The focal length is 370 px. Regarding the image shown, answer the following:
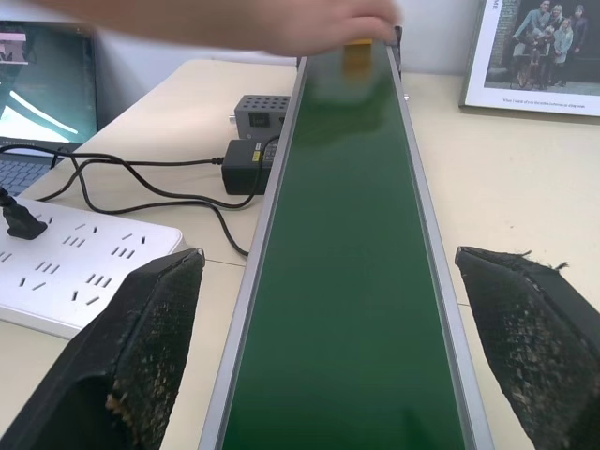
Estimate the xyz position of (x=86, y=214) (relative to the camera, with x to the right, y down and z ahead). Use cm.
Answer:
(-17.1, -1.0, 29.4)

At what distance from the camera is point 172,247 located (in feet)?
0.867

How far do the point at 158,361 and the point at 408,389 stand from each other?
104 millimetres

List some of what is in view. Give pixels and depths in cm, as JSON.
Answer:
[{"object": "yellow-orange block", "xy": [356, 56], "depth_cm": 40.6}, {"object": "power strip", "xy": [85, 272], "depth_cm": 25.0}, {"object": "black adapter", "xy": [246, 168], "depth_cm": 33.0}]

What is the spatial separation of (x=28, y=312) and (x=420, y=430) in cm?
23.7

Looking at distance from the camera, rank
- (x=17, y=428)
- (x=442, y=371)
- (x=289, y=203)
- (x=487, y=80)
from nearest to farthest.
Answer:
(x=17, y=428) < (x=442, y=371) < (x=289, y=203) < (x=487, y=80)

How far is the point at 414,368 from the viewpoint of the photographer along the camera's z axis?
146mm

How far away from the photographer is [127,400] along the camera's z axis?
0.060 m

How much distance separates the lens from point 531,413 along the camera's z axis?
0.234ft

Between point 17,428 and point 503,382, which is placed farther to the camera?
point 503,382

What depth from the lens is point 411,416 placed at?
133 mm

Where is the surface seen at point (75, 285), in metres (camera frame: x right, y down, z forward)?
(-0.148, 0.039, 0.242)

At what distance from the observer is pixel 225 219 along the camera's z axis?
325mm

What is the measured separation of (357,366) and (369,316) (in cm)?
2.4

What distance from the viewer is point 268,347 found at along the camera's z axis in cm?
15.6

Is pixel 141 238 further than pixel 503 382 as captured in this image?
Yes

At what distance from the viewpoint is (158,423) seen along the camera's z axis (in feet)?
0.229

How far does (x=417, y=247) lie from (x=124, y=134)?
1.328 feet
